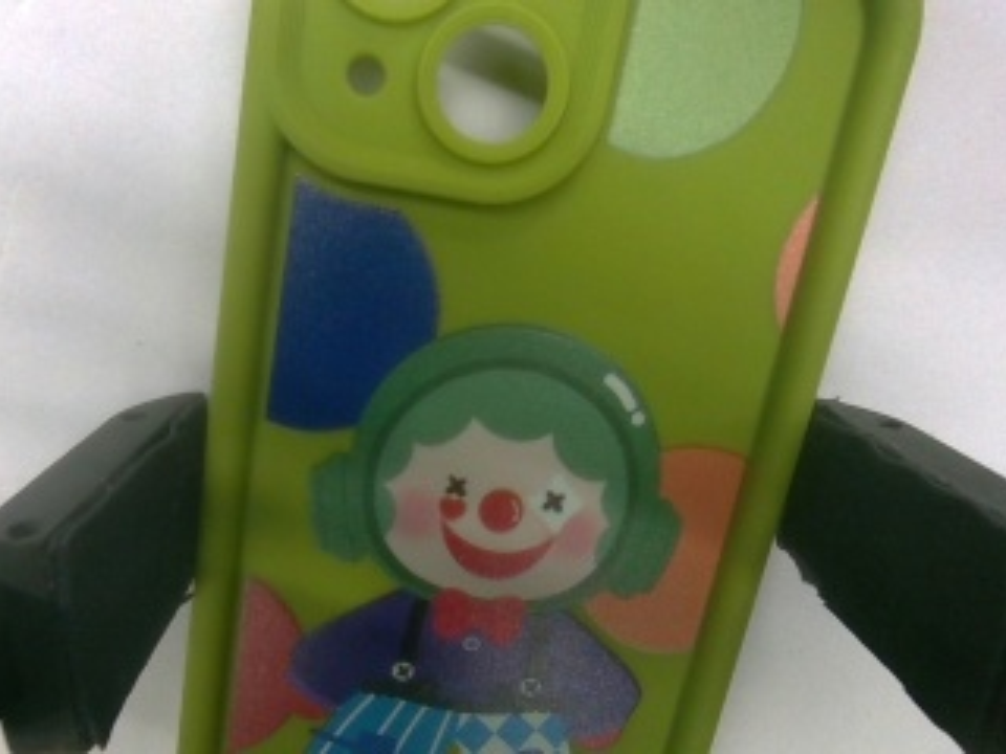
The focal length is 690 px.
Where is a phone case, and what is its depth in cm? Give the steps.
Location: (558, 180)
Edge pixels: (217, 346), (811, 400)
Apparent span = sqrt((811 - 217)**2 + (400 - 346)**2) = 596 px
Real span ~ 6.9 cm
Depth = focal length * real span / apparent span = 690 * 6.9 / 596 = 8.0 cm
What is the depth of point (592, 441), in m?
0.09
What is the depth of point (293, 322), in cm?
7.6
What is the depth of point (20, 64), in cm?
8.7
